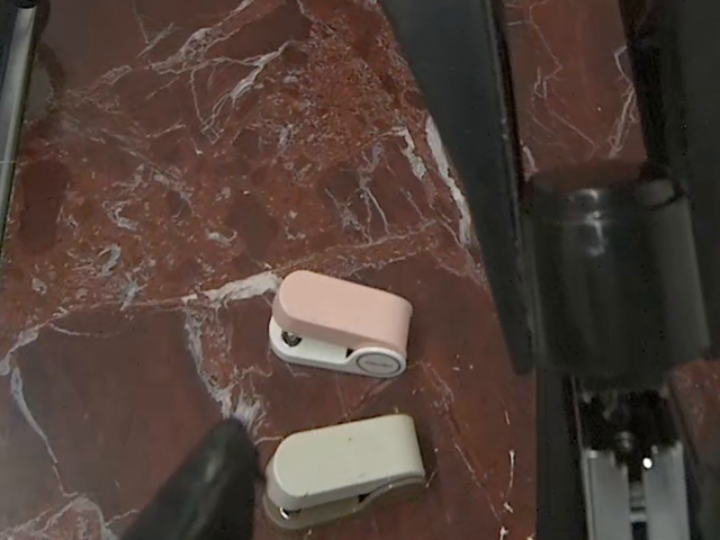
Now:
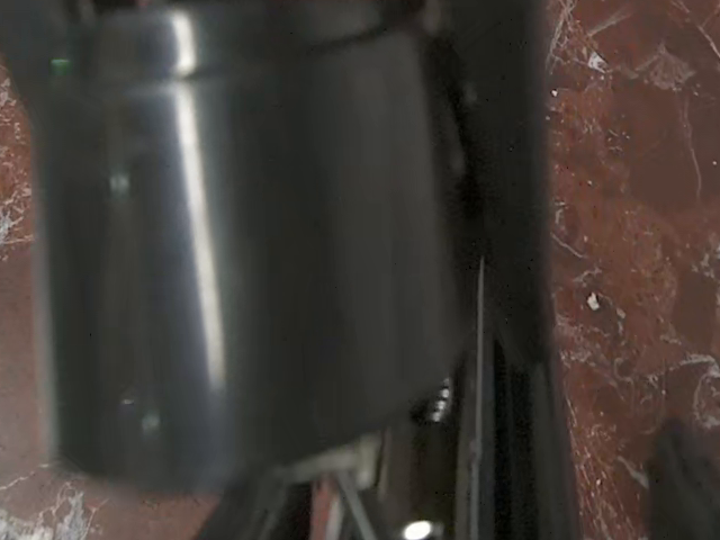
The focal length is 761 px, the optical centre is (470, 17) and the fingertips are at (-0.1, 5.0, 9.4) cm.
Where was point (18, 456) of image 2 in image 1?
[131, 491]
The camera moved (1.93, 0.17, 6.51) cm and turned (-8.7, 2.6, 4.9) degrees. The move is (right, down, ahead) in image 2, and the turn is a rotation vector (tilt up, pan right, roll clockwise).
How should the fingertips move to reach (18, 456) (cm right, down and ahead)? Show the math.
In image 1: (131, 491)
Lens distortion: small
Corrected for the turn = (131, 491) rotated by (8.7, -2.6, -4.9) degrees = (153, 377)
Parallax in x = 153 − 18 = 135 px
Pixels from centre = 153 − 470 = -317 px
Depth = (focal length × move right − pixels from centre × move ahead) ÷ parallax = (761 × 1.93 − (-317) × 6.51) ÷ 135 = (1468.73 − (-2063.67)) ÷ 135 = 3532.4 ÷ 135 = 26.2 cm
Right of the camera ≈ -15.6 cm
Down from the camera ≈ 14.2 cm
From the fingertips = (right, down, depth) − fingertips = (-15.6, 14.2, 26.2) − (-0.1, 5.0, 9.4) = (-15.5, 9.2, 16.8) cm
Is that point where the fingertips would close? no
